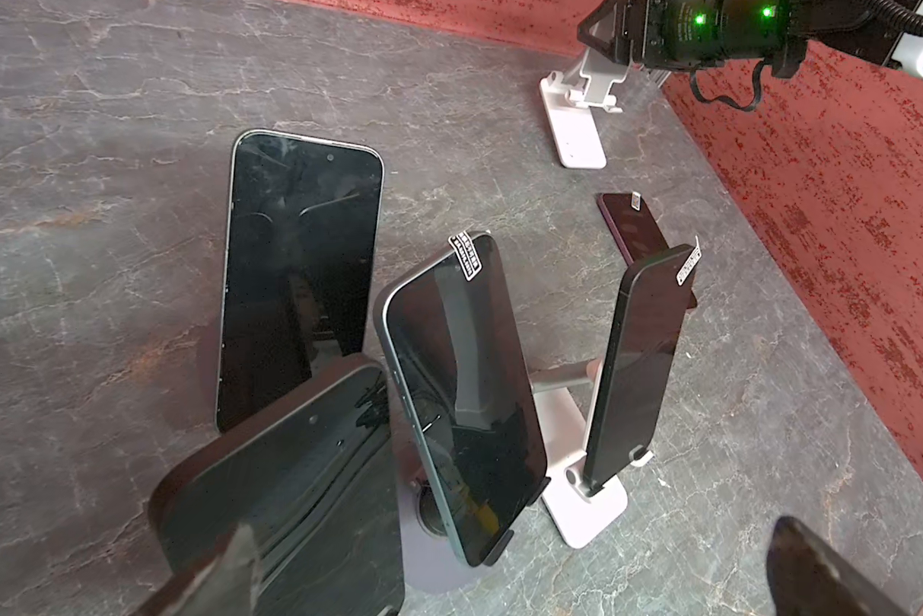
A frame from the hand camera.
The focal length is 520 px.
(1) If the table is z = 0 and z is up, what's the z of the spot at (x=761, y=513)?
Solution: 0.000m
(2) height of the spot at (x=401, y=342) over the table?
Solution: 0.146m
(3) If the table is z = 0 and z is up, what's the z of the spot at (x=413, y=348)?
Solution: 0.143m
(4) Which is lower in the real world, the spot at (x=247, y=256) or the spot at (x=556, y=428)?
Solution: the spot at (x=556, y=428)
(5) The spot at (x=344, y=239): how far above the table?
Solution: 0.107m
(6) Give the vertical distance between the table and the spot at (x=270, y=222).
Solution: 0.113m
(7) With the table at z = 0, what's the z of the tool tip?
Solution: 0.234m
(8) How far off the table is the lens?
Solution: 0.327m
